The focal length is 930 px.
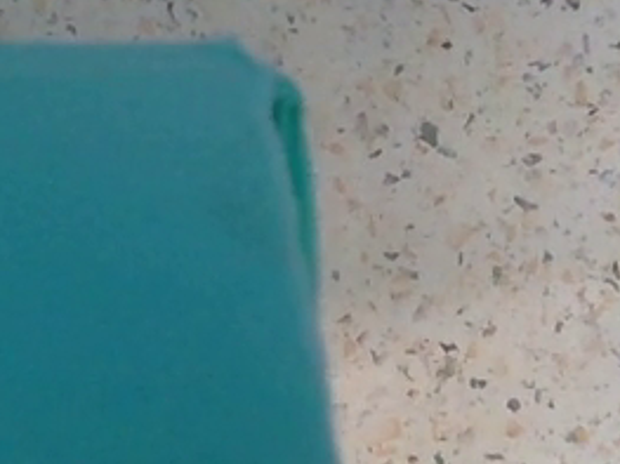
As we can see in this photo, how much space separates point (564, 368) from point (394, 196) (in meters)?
0.043

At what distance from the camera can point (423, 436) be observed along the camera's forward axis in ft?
0.510

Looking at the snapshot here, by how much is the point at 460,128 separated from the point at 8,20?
7.4 centimetres

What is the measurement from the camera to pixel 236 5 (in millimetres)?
140

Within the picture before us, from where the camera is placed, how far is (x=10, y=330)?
0.070m

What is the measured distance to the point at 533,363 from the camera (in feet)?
0.534

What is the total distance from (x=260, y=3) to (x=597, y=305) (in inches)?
3.05

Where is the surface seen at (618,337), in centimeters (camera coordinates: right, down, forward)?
(5.2, 1.8, 16.9)

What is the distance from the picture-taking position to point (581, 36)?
0.164m

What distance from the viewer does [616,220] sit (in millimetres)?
168

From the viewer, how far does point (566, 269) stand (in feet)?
0.540

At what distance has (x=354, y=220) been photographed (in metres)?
0.149

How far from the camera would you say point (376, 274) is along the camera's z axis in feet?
0.495

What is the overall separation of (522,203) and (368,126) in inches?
1.19

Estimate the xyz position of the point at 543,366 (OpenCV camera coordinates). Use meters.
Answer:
(0.038, 0.022, 0.164)

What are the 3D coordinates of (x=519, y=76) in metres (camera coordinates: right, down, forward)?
(0.034, -0.026, 0.159)
